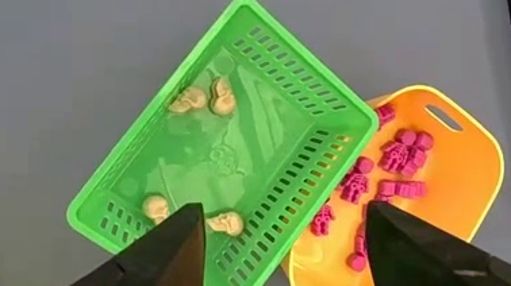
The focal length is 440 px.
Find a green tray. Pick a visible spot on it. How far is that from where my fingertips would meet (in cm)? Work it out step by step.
Where the fingertips would meet: at (284, 231), depth ≈ 10.9 cm
Green tray: at (254, 162), depth ≈ 30.1 cm
Forward = object depth - fingertip depth = 30.1 - 10.9 = 19.2 cm
Right of the fingertips ≈ -0.2 cm
Down from the fingertips ≈ -1.4 cm
Straight-line distance = sqrt(forward^2 + right^2 + down^2) = sqrt(19.2^2 + (-0.2)^2 + (-1.4)^2) = 19.3 cm
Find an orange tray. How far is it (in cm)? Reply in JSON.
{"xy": [458, 174], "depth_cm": 31.1}
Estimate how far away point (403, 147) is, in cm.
31.9
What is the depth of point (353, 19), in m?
0.31
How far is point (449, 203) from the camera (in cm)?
31.1
